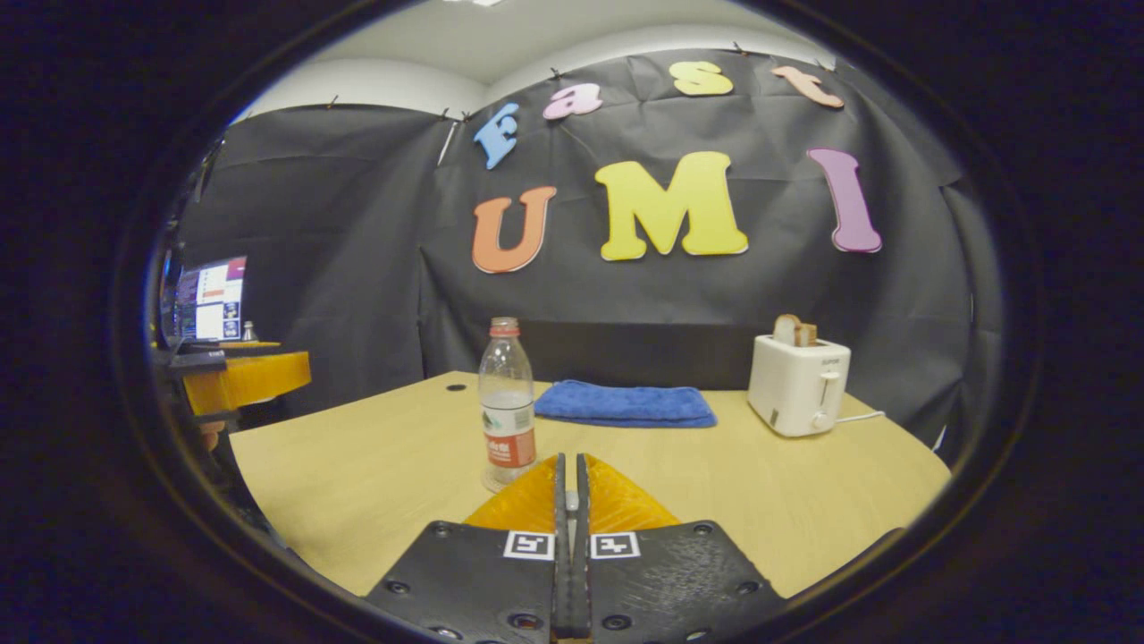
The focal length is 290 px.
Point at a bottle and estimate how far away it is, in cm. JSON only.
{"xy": [506, 369], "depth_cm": 30.1}
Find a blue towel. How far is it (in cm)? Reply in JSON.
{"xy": [585, 403], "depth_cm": 56.9}
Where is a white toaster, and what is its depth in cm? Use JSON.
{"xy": [796, 387], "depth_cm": 32.9}
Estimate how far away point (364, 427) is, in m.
0.44
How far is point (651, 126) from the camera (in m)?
0.62
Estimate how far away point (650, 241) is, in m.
0.65
